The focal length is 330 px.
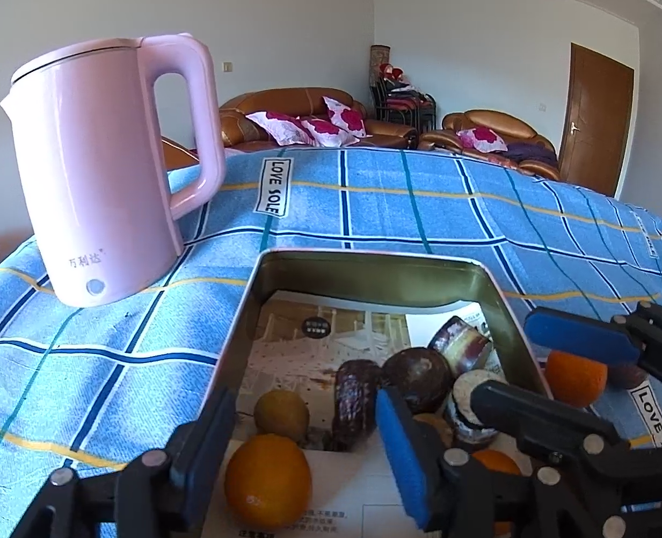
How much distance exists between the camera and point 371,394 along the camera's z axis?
0.13m

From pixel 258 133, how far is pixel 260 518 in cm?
238.3

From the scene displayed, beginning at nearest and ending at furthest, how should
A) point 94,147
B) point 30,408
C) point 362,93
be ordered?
point 30,408
point 94,147
point 362,93

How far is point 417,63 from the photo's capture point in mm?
3625

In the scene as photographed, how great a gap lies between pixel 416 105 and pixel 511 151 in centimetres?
120.9

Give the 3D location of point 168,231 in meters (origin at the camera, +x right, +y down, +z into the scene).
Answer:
(-0.145, -0.037, 0.271)

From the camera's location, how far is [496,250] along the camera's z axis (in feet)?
1.01

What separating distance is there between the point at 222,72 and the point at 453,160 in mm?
2535

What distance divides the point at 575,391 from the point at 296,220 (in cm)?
28.5

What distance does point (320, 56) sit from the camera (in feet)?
9.99

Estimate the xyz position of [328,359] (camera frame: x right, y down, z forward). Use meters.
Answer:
(-0.001, 0.054, 0.191)

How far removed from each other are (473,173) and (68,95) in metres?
0.44

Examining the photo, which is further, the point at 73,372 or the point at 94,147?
the point at 94,147

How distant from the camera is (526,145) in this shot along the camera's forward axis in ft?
9.57

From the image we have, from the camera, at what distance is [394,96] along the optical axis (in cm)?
351.8

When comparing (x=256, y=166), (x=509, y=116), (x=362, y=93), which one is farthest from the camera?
(x=362, y=93)

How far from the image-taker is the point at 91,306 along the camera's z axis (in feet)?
0.72

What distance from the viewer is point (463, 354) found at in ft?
0.52

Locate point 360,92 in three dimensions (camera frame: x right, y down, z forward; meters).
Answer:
(0.416, -2.302, 3.812)

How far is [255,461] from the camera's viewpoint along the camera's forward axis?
0.338ft

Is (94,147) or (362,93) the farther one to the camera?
(362,93)

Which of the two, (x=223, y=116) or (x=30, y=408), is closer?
(x=30, y=408)

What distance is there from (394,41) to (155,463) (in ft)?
15.96
